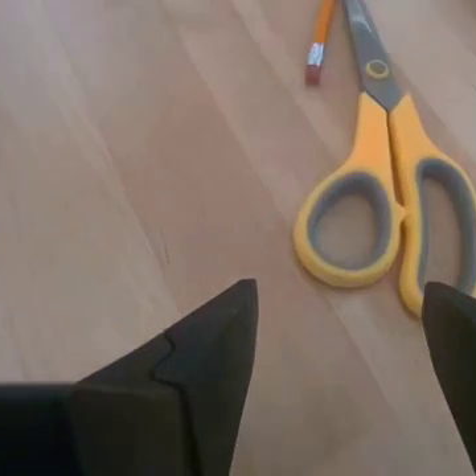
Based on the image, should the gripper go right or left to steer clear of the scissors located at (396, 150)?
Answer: Left.
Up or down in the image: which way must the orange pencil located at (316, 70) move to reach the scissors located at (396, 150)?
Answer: Down.
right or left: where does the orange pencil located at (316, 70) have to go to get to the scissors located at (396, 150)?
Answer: Right.
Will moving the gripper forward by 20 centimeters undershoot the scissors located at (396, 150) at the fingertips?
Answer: No.
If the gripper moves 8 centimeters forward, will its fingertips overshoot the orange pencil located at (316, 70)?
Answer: No.
